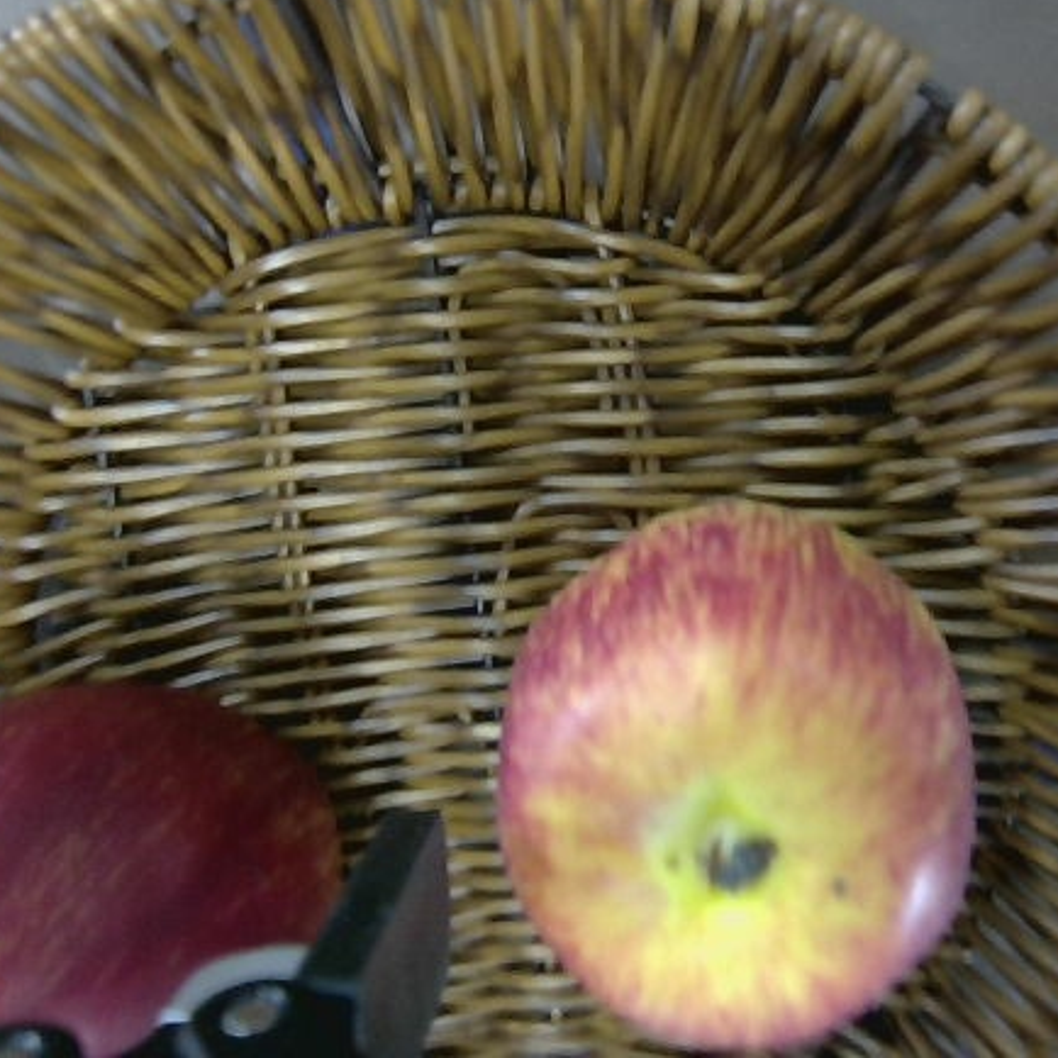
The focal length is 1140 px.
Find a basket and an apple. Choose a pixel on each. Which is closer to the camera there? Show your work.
Basket: at (357, 264), depth ≈ 20.2 cm
Apple: at (742, 783), depth ≈ 15.2 cm
Compare the depths: 15.2 < 20.2
Answer: apple
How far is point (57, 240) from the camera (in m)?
0.193
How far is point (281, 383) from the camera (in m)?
0.209
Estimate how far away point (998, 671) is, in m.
0.213
